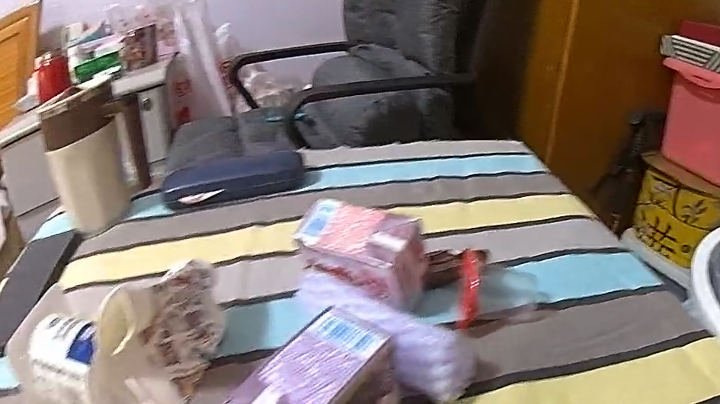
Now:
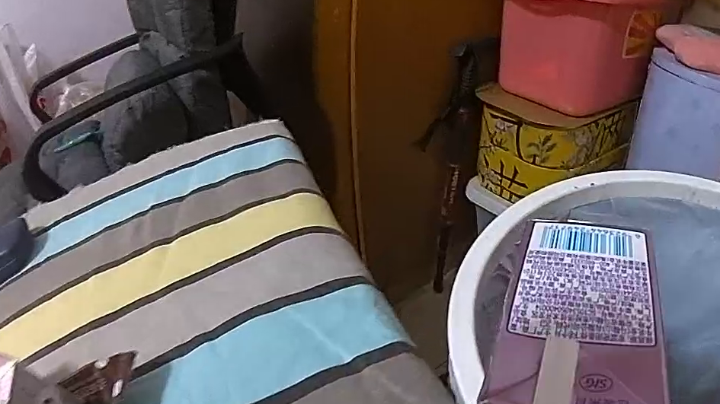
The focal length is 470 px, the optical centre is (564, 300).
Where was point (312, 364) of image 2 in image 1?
[612, 285]
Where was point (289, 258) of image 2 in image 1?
[576, 229]
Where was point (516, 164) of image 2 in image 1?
[670, 221]
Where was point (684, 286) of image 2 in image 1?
out of view
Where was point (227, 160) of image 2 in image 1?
[493, 161]
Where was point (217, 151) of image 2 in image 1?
[481, 153]
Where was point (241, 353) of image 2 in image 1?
[559, 272]
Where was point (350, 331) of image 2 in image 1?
[632, 274]
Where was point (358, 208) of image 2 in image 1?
hidden
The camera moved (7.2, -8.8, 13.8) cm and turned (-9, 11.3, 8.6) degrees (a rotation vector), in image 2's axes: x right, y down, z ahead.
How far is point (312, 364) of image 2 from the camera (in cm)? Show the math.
In image 1: (612, 285)
Lens distortion: too large to triangulate
Estimated depth ≈ 18.0 cm
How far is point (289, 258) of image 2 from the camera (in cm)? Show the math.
In image 1: (576, 229)
Lens distortion: too large to triangulate
Estimated depth ≈ 22.2 cm
